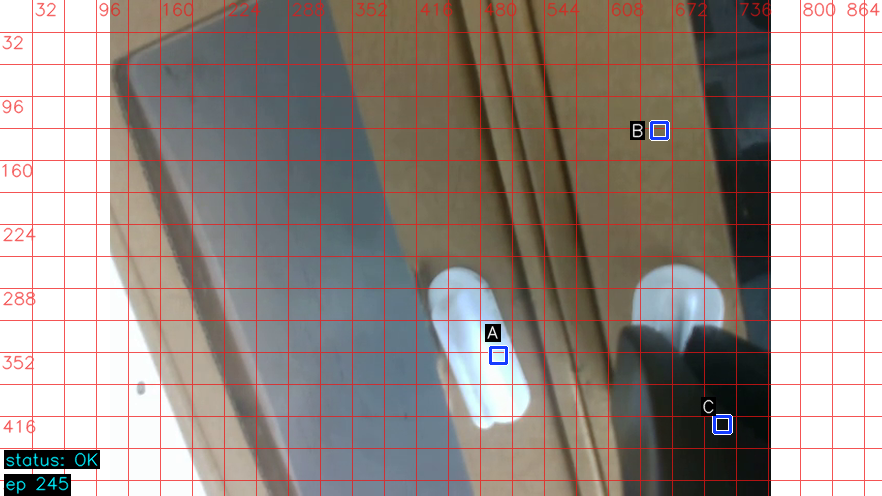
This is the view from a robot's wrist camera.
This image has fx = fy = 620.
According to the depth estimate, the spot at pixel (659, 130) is 112 mm from the camera.
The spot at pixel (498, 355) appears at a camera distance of 134 mm.
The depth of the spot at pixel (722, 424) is 80 mm.
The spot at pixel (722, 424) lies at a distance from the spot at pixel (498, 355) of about 59 mm.
